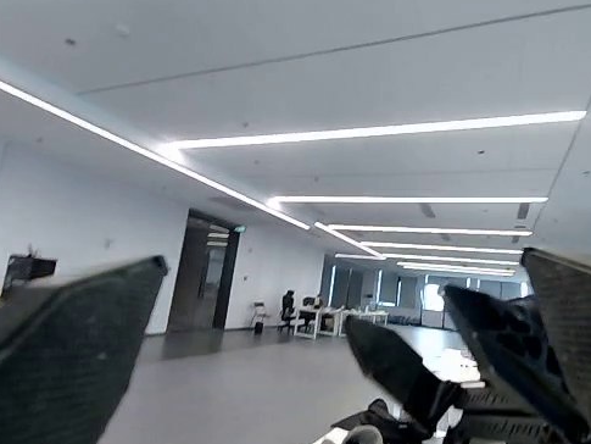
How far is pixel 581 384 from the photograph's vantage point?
0.219ft

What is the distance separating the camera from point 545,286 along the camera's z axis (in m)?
0.078

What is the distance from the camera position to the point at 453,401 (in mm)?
185

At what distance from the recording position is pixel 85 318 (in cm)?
6.5

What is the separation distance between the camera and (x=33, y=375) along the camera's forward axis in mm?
56

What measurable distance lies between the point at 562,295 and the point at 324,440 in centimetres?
74.5

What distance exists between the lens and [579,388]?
0.222ft

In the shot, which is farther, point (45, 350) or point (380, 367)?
point (380, 367)

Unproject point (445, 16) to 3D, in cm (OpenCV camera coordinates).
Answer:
(76.3, -104.2, 189.8)

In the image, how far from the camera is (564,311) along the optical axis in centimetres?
7.1

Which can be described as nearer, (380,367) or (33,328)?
(33,328)

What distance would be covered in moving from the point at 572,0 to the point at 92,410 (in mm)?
2315

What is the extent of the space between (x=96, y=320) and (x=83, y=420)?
0.017m

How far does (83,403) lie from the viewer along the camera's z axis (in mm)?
64

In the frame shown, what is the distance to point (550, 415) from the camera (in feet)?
0.415

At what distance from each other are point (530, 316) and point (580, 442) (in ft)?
0.167

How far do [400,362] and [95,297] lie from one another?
0.598 ft

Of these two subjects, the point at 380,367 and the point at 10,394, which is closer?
the point at 10,394

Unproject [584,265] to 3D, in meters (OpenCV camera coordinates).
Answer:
(0.056, 0.008, 0.067)

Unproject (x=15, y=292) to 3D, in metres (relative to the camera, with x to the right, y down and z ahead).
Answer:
(-0.046, 0.012, 0.064)
